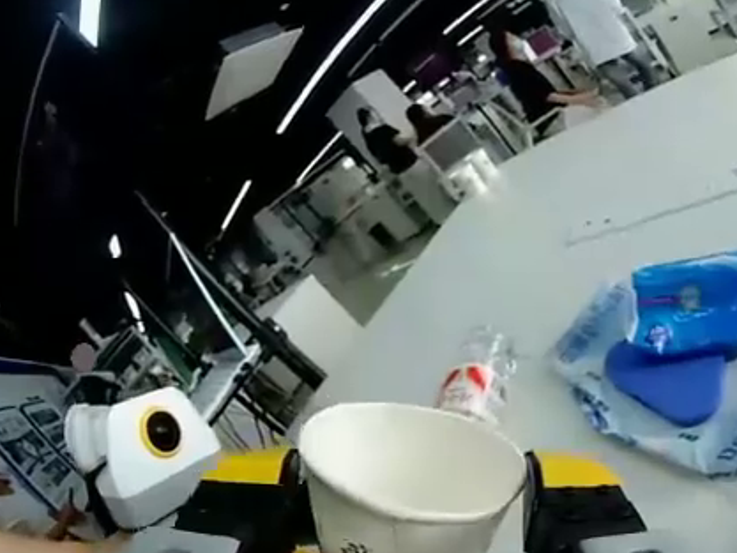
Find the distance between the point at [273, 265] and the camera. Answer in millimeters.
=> 5558 mm
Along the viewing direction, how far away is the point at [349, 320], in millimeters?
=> 2244 mm
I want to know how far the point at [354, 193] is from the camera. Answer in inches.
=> 212.7 in
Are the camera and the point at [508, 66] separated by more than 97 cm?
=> yes
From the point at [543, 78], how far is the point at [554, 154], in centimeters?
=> 191.6 cm
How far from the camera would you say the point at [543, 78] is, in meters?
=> 2.156 m
